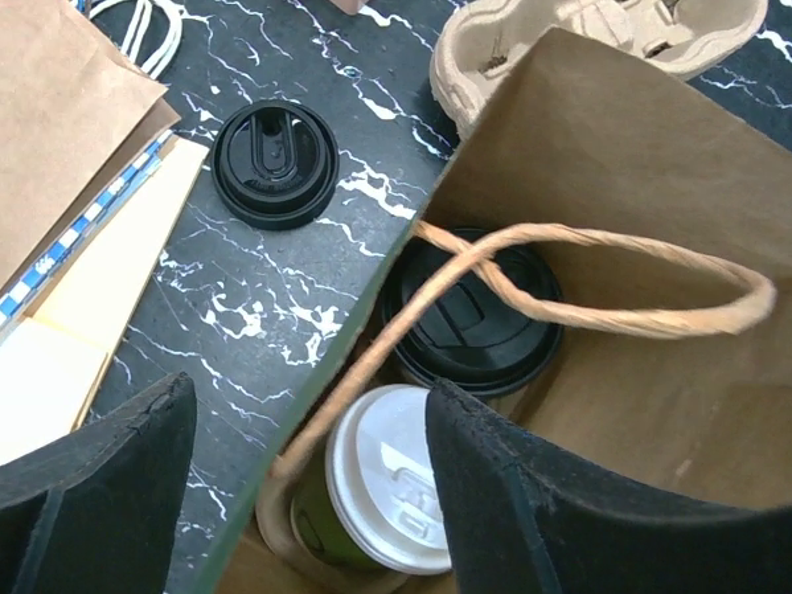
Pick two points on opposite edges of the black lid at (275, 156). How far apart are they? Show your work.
Physical size: about 8.5 cm
Opposite edges: (275, 101), (275, 229)
Size in pixels = 229 - 101 = 128 px
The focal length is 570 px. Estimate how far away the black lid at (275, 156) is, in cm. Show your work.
Distance from the camera = focal length * physical size / size in pixels = 570 * 8.5 / 128 = 37.9 cm
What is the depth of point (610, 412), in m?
0.249
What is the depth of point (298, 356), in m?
0.402
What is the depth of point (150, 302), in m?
0.403
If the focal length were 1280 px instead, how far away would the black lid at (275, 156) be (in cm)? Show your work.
Distance from the camera = focal length * physical size / size in pixels = 1280 * 8.5 / 128 = 85.0 cm
